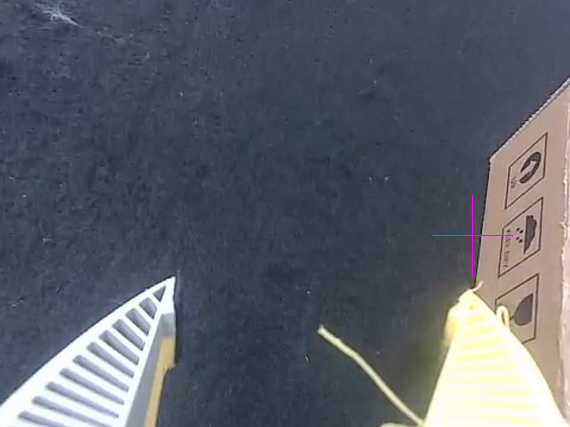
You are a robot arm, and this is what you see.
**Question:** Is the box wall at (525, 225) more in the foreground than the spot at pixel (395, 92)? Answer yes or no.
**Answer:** yes

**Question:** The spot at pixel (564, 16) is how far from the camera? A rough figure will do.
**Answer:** 0.35 m

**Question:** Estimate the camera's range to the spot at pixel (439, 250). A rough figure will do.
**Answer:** 0.23 m

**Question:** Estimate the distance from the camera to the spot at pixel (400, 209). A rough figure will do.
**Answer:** 0.23 m

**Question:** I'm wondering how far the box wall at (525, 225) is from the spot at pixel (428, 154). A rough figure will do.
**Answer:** 0.07 m

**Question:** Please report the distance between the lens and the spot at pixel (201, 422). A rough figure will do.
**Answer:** 0.17 m

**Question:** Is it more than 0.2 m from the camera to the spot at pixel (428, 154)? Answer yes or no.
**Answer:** yes

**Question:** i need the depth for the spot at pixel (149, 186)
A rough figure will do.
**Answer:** 0.21 m

